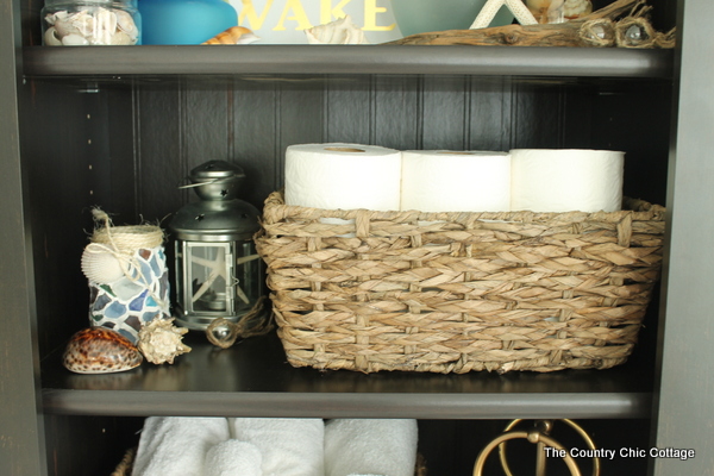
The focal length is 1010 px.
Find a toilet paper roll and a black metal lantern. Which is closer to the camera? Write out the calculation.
Toilet paper roll: at (343, 176), depth ≈ 99.3 cm
Black metal lantern: at (215, 250), depth ≈ 113.7 cm
Compare the depths: 99.3 < 113.7
Answer: toilet paper roll
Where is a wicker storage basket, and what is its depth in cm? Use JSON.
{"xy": [459, 288], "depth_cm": 97.9}
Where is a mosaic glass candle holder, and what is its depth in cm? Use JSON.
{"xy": [126, 277], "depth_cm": 108.8}
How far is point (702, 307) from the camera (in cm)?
93.7
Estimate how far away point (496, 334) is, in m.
1.000
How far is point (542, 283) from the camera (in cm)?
98.1
